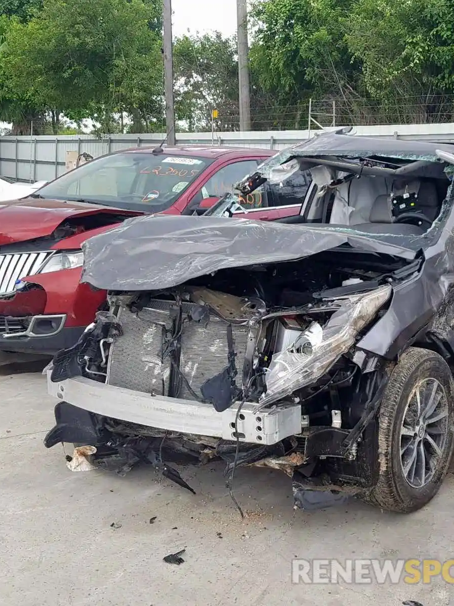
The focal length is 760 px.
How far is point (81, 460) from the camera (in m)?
4.38
